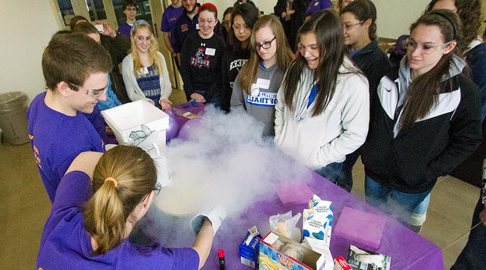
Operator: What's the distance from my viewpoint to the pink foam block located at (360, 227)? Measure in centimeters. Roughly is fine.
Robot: It's roughly 120 centimeters from the lens.
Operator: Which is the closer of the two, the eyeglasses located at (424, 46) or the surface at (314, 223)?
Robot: I'd say the surface at (314, 223).
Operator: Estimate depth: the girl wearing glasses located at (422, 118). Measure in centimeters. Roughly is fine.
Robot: Roughly 139 centimeters.
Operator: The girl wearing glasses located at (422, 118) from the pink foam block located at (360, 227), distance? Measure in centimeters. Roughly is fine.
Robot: I'd say 56 centimeters.
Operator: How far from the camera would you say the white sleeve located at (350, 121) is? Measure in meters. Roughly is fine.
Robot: It's 1.51 meters away.
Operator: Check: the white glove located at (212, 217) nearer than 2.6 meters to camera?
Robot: yes
